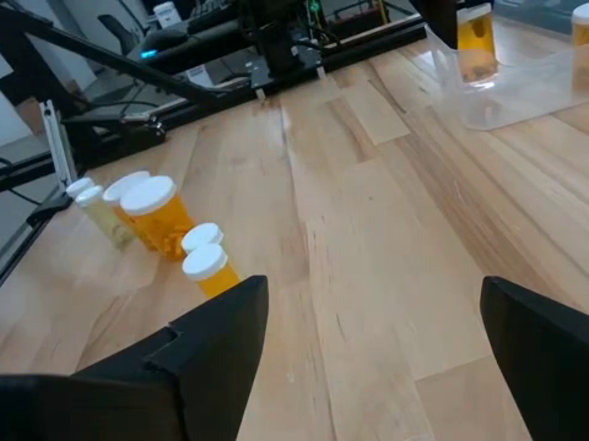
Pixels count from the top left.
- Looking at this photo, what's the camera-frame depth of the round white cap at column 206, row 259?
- 24.3 cm
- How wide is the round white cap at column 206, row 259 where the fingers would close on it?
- 2.6 cm
